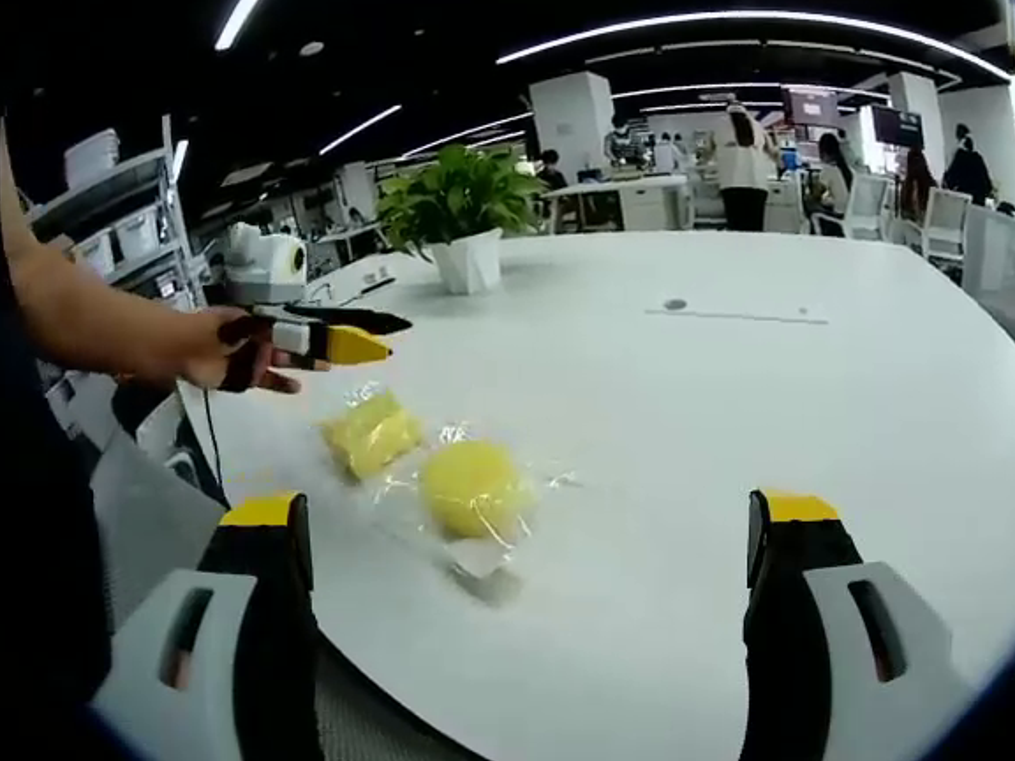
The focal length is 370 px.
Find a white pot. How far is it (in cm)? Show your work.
Position in the image: (466, 265)
Endpoints: (439, 273), (498, 258)
Size in pixels = √((498 − 439)² + (273 − 258)²) = 61 px
Physical size ≈ 13.7 cm
Depth = focal length × physical size ÷ size in pixels = 370 × 13.7 ÷ 61 = 83.1 cm
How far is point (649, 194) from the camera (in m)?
2.89
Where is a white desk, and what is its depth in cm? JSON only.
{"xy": [811, 393], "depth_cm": 30.5}
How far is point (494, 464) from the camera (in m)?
0.28
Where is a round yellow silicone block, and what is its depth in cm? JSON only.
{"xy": [469, 488], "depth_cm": 25.8}
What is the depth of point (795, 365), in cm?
35.2
